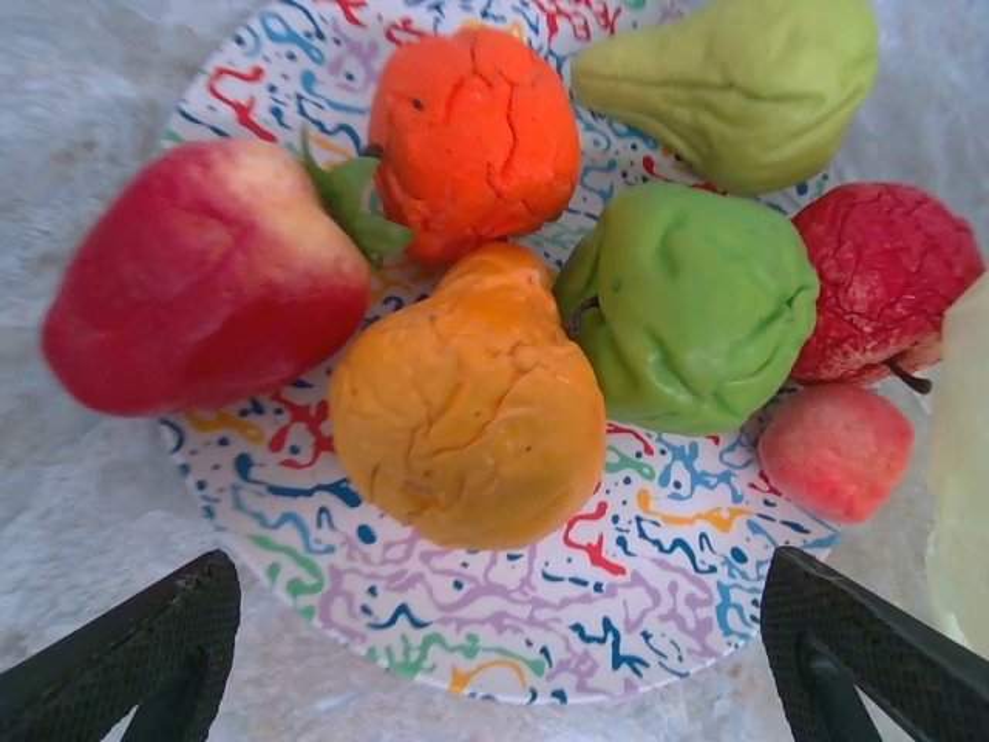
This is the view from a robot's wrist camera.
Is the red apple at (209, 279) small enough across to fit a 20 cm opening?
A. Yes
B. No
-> A
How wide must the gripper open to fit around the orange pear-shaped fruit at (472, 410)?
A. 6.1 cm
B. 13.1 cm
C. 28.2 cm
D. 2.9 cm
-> A
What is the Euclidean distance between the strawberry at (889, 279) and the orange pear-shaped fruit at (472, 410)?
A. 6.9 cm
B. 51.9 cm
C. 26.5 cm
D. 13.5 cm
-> D
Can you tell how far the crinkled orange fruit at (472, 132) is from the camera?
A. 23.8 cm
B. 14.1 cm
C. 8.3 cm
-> B
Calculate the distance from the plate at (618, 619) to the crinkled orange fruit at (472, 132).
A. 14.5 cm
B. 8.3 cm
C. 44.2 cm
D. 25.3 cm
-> A
